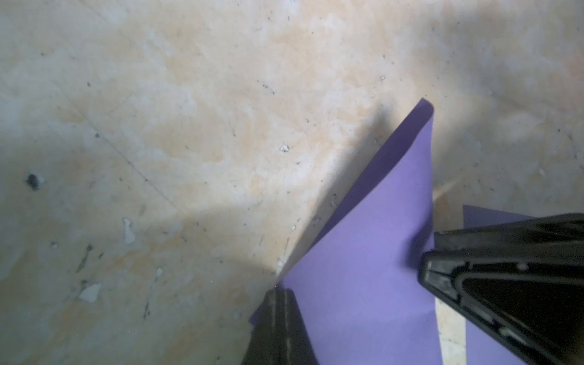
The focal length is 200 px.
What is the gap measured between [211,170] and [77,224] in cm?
4.8

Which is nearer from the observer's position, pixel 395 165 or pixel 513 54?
pixel 395 165

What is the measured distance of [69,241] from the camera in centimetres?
6.8

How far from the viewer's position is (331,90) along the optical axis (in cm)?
10.1

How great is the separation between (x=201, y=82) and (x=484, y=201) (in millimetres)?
165

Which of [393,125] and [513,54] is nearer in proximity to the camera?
[393,125]

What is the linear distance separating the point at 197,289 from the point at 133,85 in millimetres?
78

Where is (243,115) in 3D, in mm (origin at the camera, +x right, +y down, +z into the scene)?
(-21, -27, 88)

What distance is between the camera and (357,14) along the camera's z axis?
0.111 m

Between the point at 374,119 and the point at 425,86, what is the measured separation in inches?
1.64

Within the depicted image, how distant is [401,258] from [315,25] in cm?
11.4

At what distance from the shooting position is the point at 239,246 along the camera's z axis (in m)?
0.082

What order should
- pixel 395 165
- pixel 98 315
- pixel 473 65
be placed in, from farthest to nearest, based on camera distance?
pixel 473 65 > pixel 395 165 > pixel 98 315

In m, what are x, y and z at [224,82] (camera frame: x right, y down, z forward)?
(-0.029, -0.040, 0.087)

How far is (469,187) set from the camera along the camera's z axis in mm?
124

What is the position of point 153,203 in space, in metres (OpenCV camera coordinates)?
(-0.053, 0.008, 0.076)

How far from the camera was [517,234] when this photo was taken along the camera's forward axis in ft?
0.288

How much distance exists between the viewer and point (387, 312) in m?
0.098

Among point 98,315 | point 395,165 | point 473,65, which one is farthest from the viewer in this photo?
point 473,65

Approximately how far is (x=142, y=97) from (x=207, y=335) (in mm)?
89

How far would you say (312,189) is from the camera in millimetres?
94

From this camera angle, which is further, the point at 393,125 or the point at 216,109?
the point at 393,125

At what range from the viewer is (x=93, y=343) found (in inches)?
2.63
